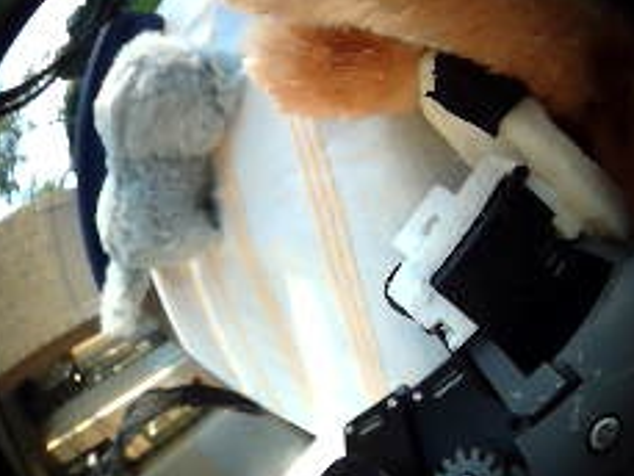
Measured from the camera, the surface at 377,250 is 3.1 in away.
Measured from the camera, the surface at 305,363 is 5.1 in away.
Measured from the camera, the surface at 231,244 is 5.5 in away.
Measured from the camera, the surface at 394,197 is 2.7 in away.
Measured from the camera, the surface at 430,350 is 2.9 in away.
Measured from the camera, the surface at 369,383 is 3.9 in away.
